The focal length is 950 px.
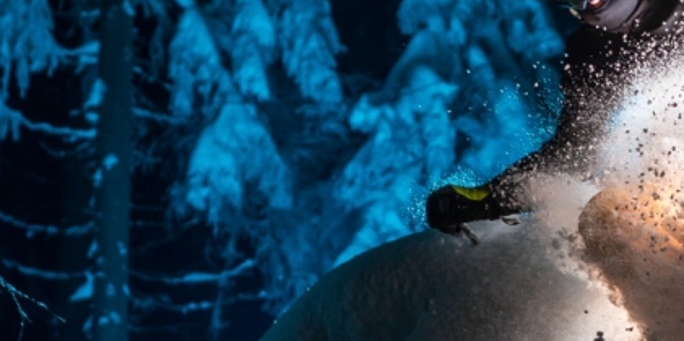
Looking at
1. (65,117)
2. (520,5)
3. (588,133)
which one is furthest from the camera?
(65,117)

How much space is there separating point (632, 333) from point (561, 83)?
200 centimetres

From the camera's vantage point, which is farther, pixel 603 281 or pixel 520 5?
pixel 520 5

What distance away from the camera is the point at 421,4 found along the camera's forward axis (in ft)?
50.8

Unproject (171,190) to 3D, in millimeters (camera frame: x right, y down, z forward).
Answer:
(-2972, 356, 16907)

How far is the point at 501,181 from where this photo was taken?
4.57 metres

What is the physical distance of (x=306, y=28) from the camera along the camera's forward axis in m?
17.1

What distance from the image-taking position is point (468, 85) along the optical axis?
15073 millimetres

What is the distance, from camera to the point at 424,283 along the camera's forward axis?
158 inches

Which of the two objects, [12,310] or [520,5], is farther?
[12,310]

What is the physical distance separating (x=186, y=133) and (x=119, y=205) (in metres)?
2.76

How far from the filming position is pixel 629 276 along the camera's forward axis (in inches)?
153

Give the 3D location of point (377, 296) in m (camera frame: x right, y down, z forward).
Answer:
(0.16, 0.55, 4.15)

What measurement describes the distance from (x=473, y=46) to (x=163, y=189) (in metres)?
8.31

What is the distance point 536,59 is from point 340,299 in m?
11.6

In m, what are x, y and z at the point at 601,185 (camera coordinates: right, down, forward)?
(1.25, 0.07, 4.47)

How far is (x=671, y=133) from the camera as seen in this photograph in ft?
14.4

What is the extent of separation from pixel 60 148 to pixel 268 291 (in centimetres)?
539

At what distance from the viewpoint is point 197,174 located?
54.2 feet

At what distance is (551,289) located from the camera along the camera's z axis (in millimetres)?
3871

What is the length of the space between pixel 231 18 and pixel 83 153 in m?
3.45

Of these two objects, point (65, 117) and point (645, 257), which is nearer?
point (645, 257)

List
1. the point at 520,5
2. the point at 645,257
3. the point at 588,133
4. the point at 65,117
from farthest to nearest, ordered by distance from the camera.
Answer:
the point at 65,117 > the point at 520,5 > the point at 588,133 > the point at 645,257
